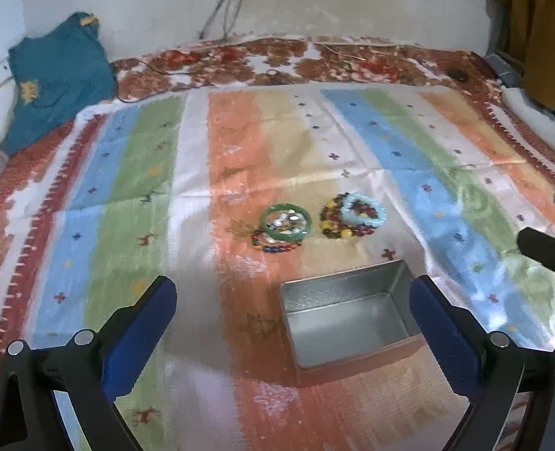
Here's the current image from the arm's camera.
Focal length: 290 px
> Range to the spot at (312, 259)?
Looks like 14.8 inches.
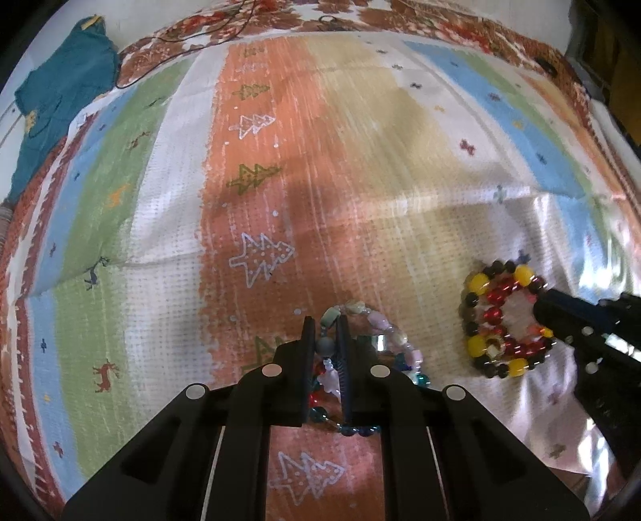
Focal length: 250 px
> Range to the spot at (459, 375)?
Looks like 4.9 inches.
